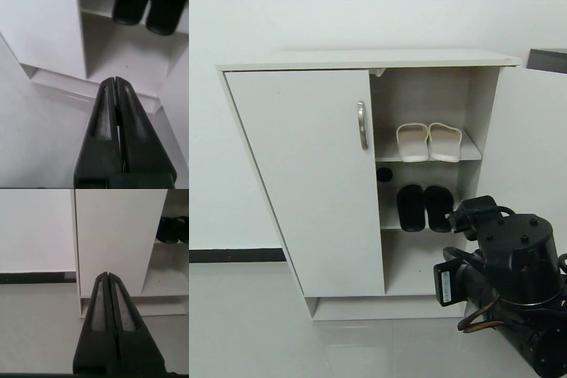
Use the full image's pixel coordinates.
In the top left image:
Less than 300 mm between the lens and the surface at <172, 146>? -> no
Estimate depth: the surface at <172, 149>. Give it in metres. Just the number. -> 0.651
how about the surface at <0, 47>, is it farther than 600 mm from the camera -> yes
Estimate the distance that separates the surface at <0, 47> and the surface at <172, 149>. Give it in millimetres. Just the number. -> 892
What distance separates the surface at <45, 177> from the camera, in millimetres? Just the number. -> 649
